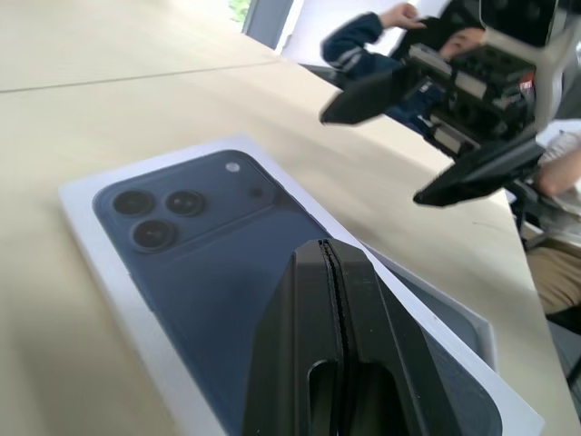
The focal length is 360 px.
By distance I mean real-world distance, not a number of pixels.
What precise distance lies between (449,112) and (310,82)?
13.32 inches

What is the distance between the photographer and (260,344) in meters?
0.06

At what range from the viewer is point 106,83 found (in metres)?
0.27

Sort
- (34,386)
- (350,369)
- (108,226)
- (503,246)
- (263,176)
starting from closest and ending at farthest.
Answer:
(350,369)
(34,386)
(108,226)
(263,176)
(503,246)

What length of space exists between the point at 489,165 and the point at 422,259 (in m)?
0.11

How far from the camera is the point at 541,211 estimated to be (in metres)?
1.04

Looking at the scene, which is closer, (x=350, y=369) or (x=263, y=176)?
(x=350, y=369)

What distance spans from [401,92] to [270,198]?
0.12 m

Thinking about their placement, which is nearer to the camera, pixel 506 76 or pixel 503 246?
pixel 506 76

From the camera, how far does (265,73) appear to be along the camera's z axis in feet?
1.48

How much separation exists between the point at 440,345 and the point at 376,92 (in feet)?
0.50

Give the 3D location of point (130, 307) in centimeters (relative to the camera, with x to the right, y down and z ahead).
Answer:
(-5.6, 3.1, 12.5)

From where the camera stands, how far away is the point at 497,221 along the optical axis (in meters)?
0.40

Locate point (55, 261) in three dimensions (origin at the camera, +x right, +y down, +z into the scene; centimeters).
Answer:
(-9.2, 1.6, 14.0)

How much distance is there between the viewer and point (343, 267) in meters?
0.07

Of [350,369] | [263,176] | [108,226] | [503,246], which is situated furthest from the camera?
[503,246]

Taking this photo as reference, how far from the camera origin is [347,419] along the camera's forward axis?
2.44 inches

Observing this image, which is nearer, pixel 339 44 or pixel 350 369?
pixel 350 369

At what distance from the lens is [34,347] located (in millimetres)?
117

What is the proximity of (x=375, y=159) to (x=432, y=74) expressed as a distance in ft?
0.55

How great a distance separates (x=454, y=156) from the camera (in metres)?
0.22

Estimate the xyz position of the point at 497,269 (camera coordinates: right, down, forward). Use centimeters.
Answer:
(17.6, 4.2, 30.4)

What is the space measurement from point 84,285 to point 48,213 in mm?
43
